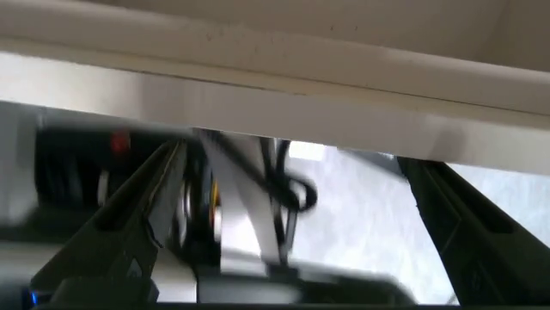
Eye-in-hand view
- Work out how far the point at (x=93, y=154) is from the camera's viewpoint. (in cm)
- 52.4 cm
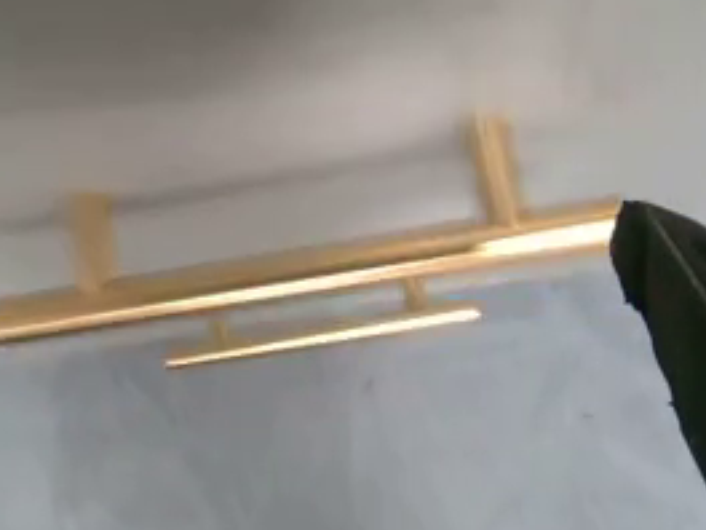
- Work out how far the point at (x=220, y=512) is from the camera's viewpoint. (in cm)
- 66.6 cm
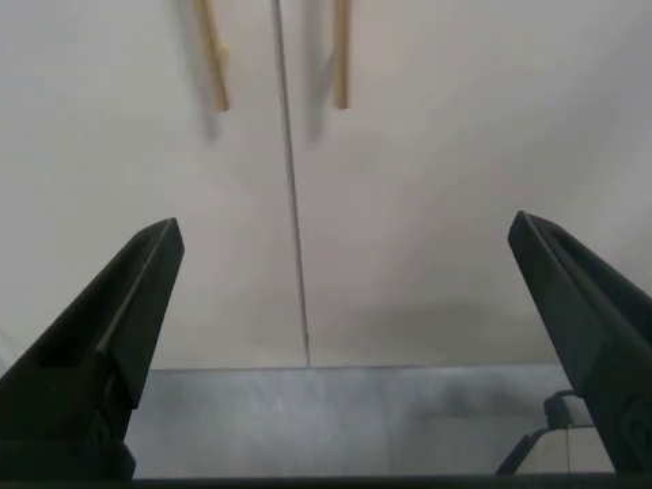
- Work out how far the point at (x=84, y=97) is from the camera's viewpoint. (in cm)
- 32.2 cm
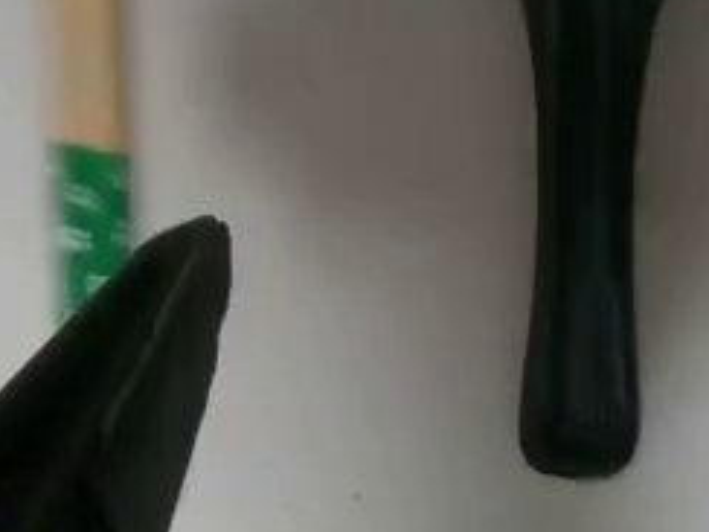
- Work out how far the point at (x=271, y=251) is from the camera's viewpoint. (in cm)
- 19.9 cm
